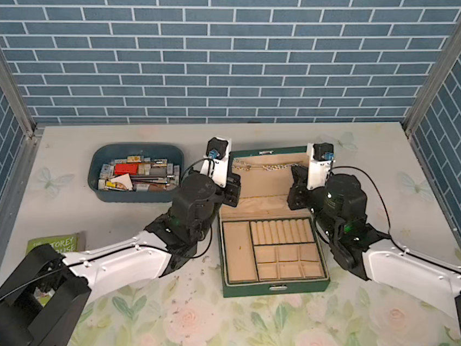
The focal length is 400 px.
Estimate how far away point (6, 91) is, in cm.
114.4
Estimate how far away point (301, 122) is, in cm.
127.5
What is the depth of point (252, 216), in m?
0.977
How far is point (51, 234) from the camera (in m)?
0.974
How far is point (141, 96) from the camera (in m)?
1.188
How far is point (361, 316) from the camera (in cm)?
87.3
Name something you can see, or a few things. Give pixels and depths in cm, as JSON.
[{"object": "red box in tray", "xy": [120, 168], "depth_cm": 111.0}, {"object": "blue plastic tray", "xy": [132, 172], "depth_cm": 109.2}]
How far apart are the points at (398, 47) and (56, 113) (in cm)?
100.4
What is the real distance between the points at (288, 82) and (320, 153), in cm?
44.4
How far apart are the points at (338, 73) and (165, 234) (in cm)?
74.2
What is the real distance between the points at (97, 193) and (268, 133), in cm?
54.0
